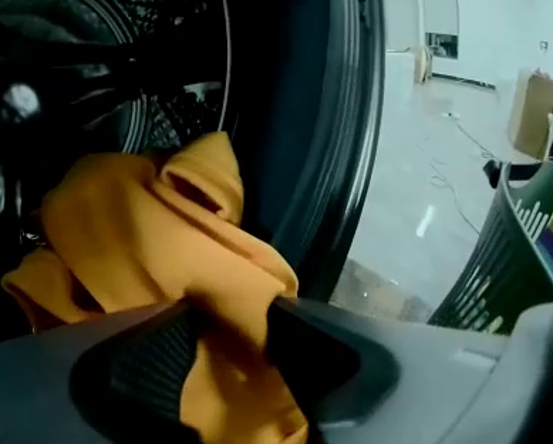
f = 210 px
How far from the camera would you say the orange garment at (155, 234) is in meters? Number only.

0.09

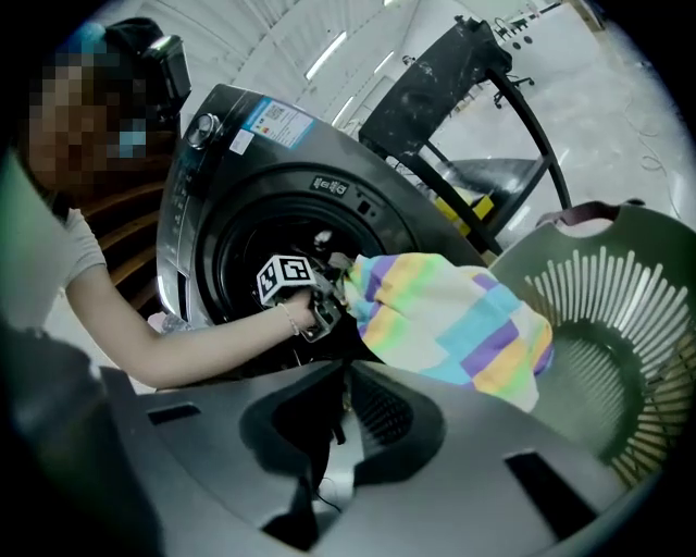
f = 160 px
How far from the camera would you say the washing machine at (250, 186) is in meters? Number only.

0.22

